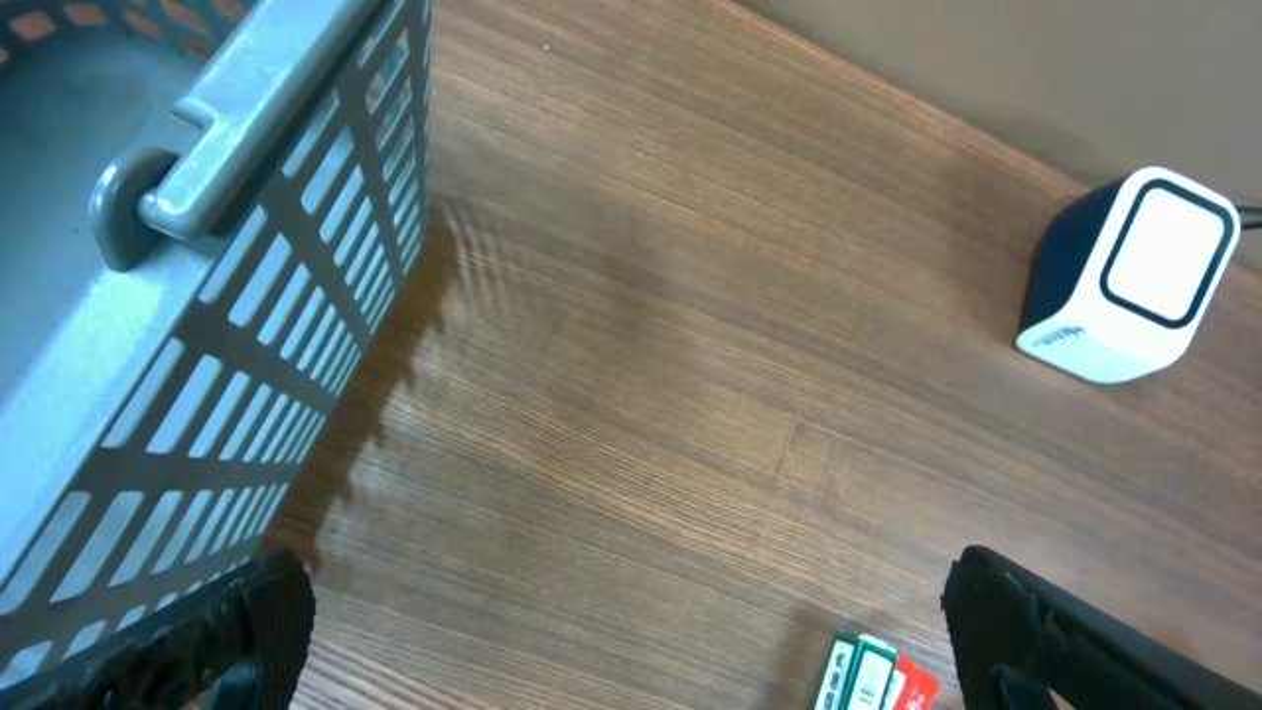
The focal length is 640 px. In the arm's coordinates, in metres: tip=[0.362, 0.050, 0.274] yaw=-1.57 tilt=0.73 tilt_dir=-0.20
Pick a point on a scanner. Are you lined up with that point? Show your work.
Scanner: at (1128, 279)
Going straight down, the gripper lands at: (536, 536)
Error right in the picture ≈ 0.361 m
Error up in the picture ≈ 0.162 m
Picture right, in the arm's axes = (cos(yaw), sin(yaw)) = (cos(-1.57), sin(-1.57)) = (0.001, -1.000)
Picture up, in the arm's axes = (-sin(yaw), cos(yaw)) = (1.000, 0.001)
Move = error right × picture right + error up × picture up = 0.361 × (0.001, -1.000) + 0.162 × (1.000, 0.001) = (0.162, -0.361) m
New position = tip + move = (0.362, 0.050) + (0.162, -0.361) = (0.524, -0.311) m
Distance to move = √(0.162² + (-0.361)²) = 0.396 m
Lined up (within 0.02 m)? 0.396 ≥ 0.02, so no
